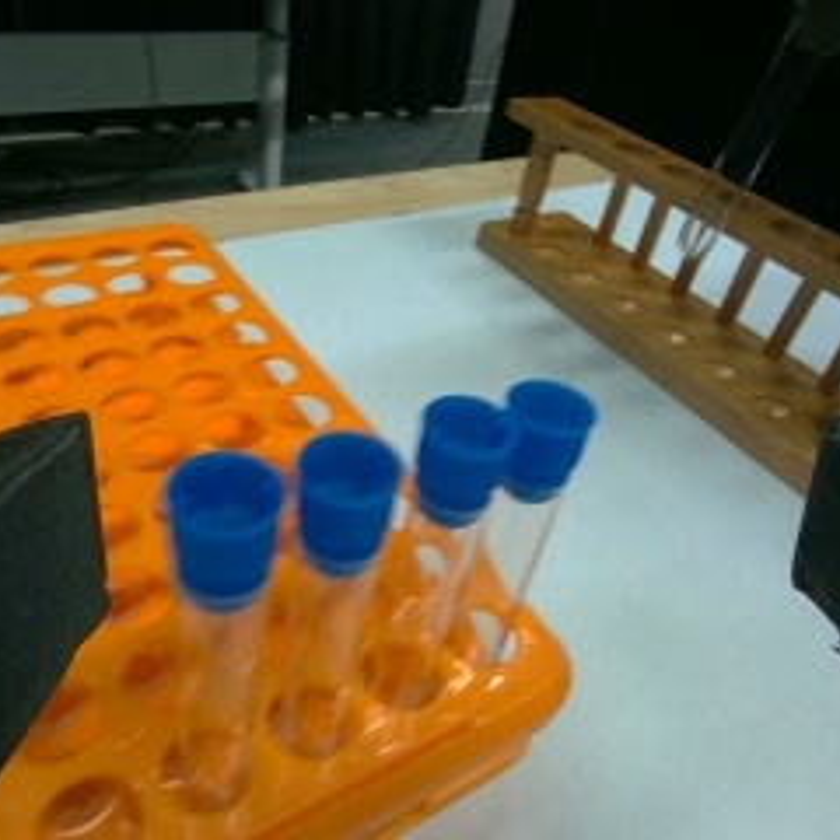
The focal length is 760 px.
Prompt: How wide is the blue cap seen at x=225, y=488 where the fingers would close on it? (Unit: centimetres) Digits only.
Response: 1.3

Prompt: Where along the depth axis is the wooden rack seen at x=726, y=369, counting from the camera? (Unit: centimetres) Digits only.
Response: 35.4

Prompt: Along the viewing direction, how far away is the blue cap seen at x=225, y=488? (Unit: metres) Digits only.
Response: 0.106

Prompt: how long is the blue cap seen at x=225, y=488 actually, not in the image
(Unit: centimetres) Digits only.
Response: 2.2

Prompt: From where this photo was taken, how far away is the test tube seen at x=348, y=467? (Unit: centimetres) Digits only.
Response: 11.7

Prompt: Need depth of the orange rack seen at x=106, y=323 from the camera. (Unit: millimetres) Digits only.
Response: 260

